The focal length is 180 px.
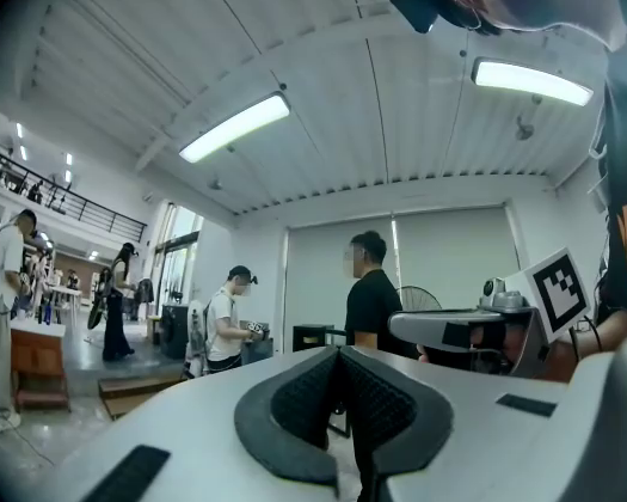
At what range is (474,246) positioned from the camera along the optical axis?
1894 mm

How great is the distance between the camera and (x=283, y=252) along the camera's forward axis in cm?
290.6

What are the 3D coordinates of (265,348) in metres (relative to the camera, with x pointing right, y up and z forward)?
(-0.684, -1.336, 2.266)

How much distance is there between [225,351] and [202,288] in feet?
8.381

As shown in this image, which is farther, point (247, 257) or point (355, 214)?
point (247, 257)

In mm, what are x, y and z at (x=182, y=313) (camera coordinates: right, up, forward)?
(-2112, -971, 2465)

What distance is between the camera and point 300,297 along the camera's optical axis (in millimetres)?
2664

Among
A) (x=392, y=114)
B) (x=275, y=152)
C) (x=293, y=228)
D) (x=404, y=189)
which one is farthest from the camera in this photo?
(x=293, y=228)

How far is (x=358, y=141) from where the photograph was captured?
5.569 feet

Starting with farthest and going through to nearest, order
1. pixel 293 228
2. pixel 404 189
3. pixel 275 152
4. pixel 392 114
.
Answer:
pixel 293 228
pixel 404 189
pixel 275 152
pixel 392 114

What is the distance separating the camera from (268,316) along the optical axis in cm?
259.2

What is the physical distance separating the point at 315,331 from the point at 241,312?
5.251 ft

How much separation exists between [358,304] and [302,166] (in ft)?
6.200

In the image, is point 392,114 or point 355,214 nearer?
point 392,114

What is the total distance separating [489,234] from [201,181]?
4198mm

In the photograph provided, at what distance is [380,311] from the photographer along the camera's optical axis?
0.759 meters

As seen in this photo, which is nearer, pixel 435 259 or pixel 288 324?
pixel 435 259

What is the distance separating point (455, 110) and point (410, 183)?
120.5 centimetres

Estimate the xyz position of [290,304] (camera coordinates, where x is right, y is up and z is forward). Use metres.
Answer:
(-0.358, -0.816, 2.682)

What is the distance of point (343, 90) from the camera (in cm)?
118.3

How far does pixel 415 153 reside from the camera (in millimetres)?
1737

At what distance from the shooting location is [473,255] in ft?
6.173

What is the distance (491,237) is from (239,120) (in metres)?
3.244
